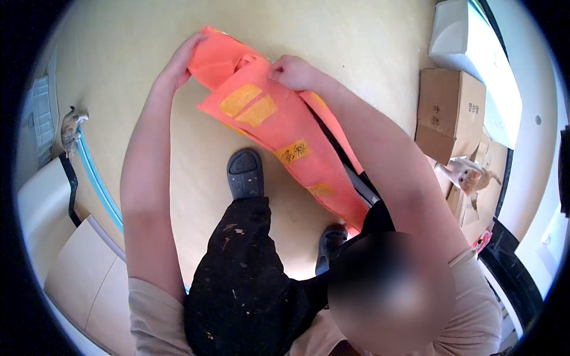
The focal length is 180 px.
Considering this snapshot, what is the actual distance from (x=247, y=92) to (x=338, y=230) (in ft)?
1.890

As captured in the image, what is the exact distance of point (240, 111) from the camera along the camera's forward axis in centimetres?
35.6

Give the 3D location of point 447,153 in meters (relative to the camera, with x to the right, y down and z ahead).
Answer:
(0.470, -0.058, 0.415)

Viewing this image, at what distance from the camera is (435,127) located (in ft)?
1.461

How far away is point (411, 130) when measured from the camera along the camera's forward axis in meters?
0.547

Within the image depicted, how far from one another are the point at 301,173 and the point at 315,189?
0.207ft

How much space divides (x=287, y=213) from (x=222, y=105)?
1.384 feet

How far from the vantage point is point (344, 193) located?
1.539 feet

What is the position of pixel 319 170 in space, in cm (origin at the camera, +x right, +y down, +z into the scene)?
(5.9, -0.2, 44.4)

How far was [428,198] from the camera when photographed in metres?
0.177

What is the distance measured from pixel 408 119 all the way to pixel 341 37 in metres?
0.354

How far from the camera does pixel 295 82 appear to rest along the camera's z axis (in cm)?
31.2

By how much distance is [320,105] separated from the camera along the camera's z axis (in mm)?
366

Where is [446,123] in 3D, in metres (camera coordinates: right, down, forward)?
(0.458, -0.145, 0.396)

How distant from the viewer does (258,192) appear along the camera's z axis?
20.74 inches

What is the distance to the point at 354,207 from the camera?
1.608 feet
